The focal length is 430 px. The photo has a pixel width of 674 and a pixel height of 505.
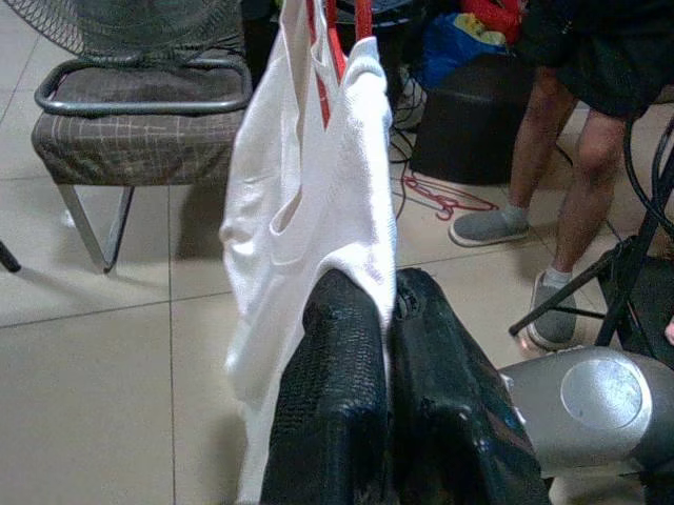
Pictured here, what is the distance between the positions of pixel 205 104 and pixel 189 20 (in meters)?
0.232

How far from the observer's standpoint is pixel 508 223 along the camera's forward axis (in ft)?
4.268

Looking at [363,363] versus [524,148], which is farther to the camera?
[524,148]

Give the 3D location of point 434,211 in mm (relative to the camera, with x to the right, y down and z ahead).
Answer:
(300, -124, 1404)

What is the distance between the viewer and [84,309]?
40.84 inches

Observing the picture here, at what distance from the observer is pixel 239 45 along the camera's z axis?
1.115 metres

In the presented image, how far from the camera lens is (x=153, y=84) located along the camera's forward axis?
0.959m

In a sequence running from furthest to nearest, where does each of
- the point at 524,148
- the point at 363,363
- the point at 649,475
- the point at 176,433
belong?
the point at 524,148
the point at 176,433
the point at 649,475
the point at 363,363

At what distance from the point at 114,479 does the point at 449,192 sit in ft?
3.999

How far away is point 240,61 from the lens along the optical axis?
106.8 cm

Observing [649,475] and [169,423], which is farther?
[169,423]

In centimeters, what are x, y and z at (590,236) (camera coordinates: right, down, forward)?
(62.3, -3.4, 107.8)

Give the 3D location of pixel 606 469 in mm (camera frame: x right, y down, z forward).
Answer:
(189, 158, 308)

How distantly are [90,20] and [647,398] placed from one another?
3.518 feet

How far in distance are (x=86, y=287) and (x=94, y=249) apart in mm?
111

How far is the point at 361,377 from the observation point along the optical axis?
0.195ft

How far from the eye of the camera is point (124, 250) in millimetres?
1166

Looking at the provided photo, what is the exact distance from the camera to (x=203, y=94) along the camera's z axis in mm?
951

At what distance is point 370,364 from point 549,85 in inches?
45.44

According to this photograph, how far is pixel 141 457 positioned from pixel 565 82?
119.0 cm

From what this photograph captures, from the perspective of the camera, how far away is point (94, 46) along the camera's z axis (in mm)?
940

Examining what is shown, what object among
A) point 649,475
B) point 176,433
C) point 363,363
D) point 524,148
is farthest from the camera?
point 524,148

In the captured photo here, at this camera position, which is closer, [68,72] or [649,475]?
[649,475]
